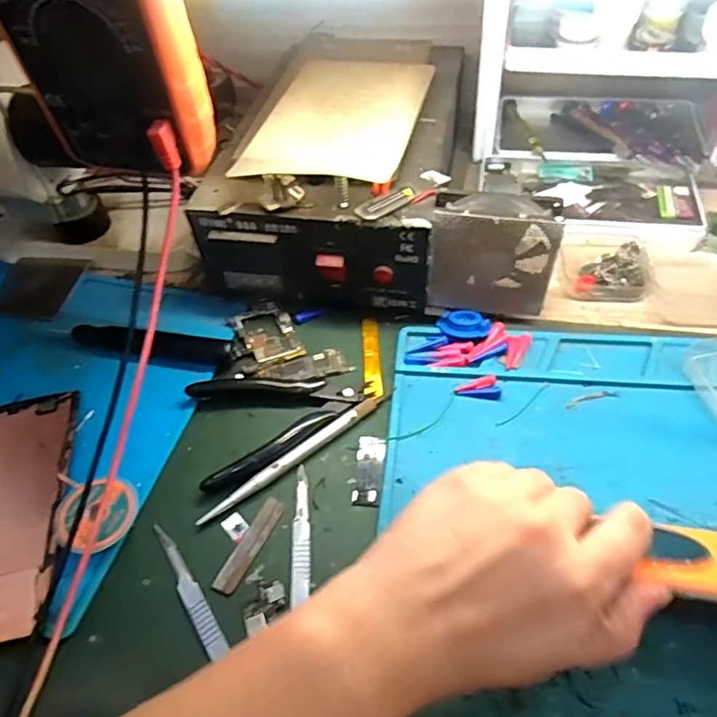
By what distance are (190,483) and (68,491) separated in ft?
0.225

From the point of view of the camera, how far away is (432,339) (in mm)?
398

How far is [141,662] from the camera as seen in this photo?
286 millimetres

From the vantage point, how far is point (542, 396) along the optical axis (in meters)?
0.366

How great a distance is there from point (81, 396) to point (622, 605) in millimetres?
341

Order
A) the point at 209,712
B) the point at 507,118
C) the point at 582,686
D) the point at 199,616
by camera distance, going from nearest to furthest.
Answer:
the point at 209,712 < the point at 582,686 < the point at 199,616 < the point at 507,118

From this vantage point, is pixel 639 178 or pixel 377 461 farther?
pixel 639 178

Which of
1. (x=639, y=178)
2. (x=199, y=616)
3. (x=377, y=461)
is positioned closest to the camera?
(x=199, y=616)

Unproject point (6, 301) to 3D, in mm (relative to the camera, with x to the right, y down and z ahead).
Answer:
(-281, -46, 458)

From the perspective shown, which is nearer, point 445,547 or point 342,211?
point 445,547

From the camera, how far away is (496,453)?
0.344m

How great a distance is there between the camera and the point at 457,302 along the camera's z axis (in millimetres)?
411

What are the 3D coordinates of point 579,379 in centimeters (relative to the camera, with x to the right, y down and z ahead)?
(14.3, 1.3, 37.2)

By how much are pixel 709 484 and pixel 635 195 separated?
0.266 m

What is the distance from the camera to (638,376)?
36.7cm

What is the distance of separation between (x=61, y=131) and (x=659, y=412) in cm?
38.1

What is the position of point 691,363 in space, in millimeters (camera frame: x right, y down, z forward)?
(208, 3, 359)

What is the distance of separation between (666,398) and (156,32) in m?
0.343

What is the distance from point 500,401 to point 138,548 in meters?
0.232

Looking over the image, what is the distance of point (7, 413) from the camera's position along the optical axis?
0.383 metres

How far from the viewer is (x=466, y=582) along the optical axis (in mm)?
218

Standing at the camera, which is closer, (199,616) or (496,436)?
(199,616)

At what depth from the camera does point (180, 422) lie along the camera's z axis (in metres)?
0.374
